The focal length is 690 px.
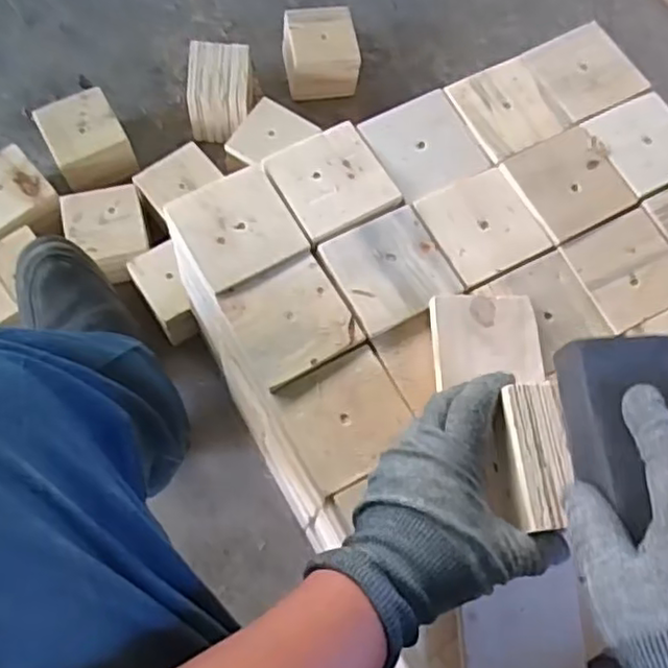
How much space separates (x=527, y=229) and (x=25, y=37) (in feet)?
2.78

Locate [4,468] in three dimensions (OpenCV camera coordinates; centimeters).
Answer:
(-14.2, 5.8, 29.8)

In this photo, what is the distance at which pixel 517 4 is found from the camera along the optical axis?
43.66 inches

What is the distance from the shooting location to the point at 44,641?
29.1 cm

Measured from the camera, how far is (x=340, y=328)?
55.8 cm

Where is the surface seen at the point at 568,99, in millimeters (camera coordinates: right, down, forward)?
(221, -220, 657)

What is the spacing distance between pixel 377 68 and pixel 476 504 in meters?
0.82

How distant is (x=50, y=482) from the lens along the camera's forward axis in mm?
312

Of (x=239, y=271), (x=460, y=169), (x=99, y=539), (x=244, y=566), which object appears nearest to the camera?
(x=99, y=539)

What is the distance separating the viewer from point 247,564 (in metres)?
0.79

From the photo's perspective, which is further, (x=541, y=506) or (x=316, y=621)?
(x=541, y=506)

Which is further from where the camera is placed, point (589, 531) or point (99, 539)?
point (589, 531)

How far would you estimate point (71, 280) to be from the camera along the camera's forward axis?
723mm

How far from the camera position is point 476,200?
0.62 meters

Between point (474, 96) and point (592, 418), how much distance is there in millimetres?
372

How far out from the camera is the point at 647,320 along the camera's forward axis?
0.59 meters

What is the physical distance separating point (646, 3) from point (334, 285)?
34.61 inches

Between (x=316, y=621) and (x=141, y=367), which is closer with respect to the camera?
(x=316, y=621)

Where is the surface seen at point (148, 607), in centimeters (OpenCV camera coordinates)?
(-9.1, 13.4, 33.6)

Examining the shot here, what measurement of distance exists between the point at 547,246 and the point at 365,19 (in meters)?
0.65

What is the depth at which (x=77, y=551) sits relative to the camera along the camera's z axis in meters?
0.31

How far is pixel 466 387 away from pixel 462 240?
0.19 metres

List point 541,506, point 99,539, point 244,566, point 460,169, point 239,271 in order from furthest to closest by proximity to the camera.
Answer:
point 244,566 > point 460,169 > point 239,271 > point 541,506 > point 99,539
